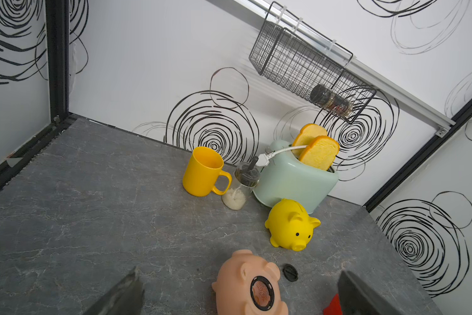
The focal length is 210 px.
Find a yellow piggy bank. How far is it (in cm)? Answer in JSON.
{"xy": [289, 224], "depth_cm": 48.7}
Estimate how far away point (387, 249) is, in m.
0.754
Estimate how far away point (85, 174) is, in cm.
44.7
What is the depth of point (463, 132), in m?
0.739
